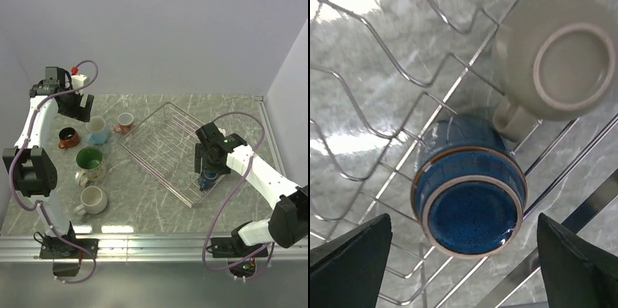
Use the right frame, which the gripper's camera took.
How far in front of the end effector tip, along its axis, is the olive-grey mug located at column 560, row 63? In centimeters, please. 5
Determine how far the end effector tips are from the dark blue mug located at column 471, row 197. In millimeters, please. 13
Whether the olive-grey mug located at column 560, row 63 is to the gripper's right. Yes
